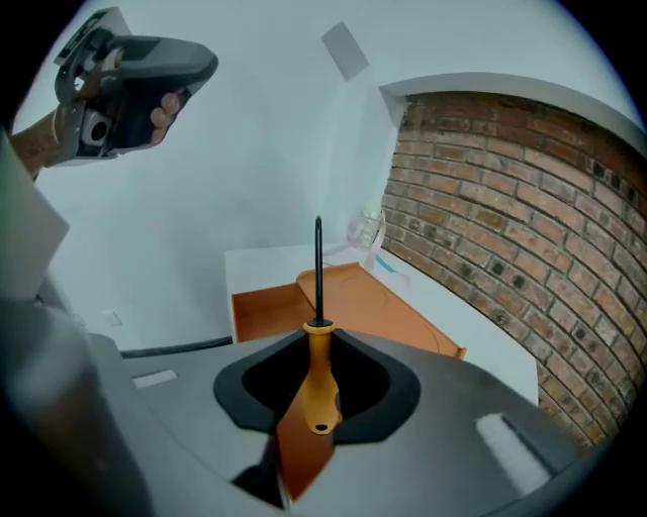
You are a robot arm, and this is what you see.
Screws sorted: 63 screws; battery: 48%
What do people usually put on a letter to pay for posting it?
A postage stamp
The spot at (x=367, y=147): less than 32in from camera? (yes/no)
Yes.
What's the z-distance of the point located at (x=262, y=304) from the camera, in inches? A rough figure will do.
9
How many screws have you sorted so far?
63 screws
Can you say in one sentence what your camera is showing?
A screwdriver with a yellow handle is in front of dark gripper fingers, with an orange box-like object on a white surface behind it and a brick wall to the right.
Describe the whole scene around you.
The view is a wide, fisheye-like one of a room with pale walls and a section of exposed brick on the right. A yellow-handled screwdriver with a dark shaft stands out in the middle, near black gripper fingers, with an orange object on a white surface behind it. At the upper left, a person's hand is holding a grey and black device.
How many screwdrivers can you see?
Just one
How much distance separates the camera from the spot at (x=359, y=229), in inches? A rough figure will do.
23
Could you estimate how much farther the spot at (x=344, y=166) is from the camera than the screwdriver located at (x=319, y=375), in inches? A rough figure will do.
17
